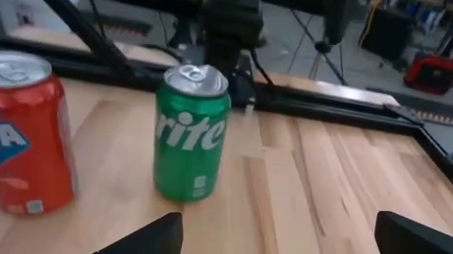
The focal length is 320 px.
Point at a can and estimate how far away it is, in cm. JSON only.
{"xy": [10, 99], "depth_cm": 20.7}
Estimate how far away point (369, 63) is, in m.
3.907
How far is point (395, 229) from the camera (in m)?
0.094
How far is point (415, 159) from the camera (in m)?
0.511
